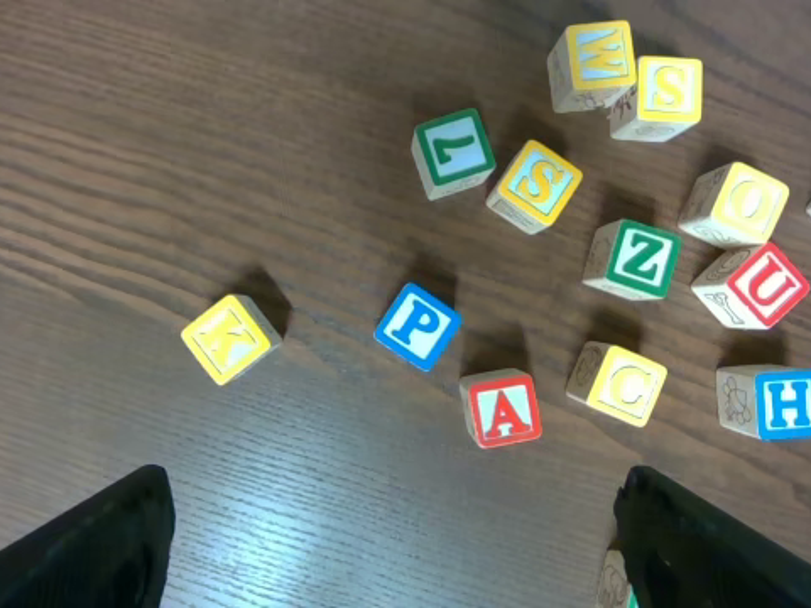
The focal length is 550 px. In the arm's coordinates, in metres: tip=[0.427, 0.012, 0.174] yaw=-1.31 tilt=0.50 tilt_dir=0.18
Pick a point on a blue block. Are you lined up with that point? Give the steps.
Blue block: at (786, 389)
Going straight down, the gripper lands at: (372, 388)
Error right in the picture ≈ 0.189 m
Error up in the picture ≈ 0.002 m
Picture right, in the arm's axes = (cos(yaw), sin(yaw)) = (cos(-1.31), sin(-1.31)) = (0.258, -0.966)
Picture up, in the arm's axes = (-sin(yaw), cos(yaw)) = (0.966, 0.258)
Move = error right * picture right + error up * picture up = 0.189 * (0.258, -0.966) + 0.002 * (0.966, 0.258) = (0.051, -0.182) m
Target = tip + move = (0.427, 0.012) + (0.051, -0.182) = (0.478, -0.170) m
Length of the move = sqrt(0.051^2 + (-0.182)^2) = 0.189 m
Lined up (within 0.02 m)? 0.189 >= 0.02, so no
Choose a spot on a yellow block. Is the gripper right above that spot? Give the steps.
Yellow block: at (629, 380)
Going straight down, the gripper lands at: (372, 388)
Error right in the picture ≈ 0.116 m
Error up in the picture ≈ 0.006 m
Picture right, in the arm's axes = (cos(yaw), sin(yaw)) = (cos(-1.31), sin(-1.31)) = (0.258, -0.966)
Picture up, in the arm's axes = (-sin(yaw), cos(yaw)) = (0.966, 0.258)
Move = error right * picture right + error up * picture up = 0.116 * (0.258, -0.966) + 0.006 * (0.966, 0.258) = (0.036, -0.111) m
Target = tip + move = (0.427, 0.012) + (0.036, -0.111) = (0.463, -0.099) m
Length of the move = sqrt(0.036^2 + (-0.111)^2) = 0.117 m
Lined up (within 0.02 m)? 0.117 >= 0.02, so no
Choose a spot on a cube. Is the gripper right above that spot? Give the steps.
Cube: at (734, 208)
Going straight down, the gripper lands at: (372, 388)
Error right in the picture ≈ 0.165 m
Error up in the picture ≈ 0.085 m
Picture right, in the arm's axes = (cos(yaw), sin(yaw)) = (cos(-1.31), sin(-1.31)) = (0.258, -0.966)
Picture up, in the arm's axes = (-sin(yaw), cos(yaw)) = (0.966, 0.258)
Move = error right * picture right + error up * picture up = 0.165 * (0.258, -0.966) + 0.085 * (0.966, 0.258) = (0.125, -0.137) m
Target = tip + move = (0.427, 0.012) + (0.125, -0.137) = (0.552, -0.125) m
Length of the move = sqrt(0.125^2 + (-0.137)^2) = 0.185 m
Lined up (within 0.02 m)? 0.185 >= 0.02, so no
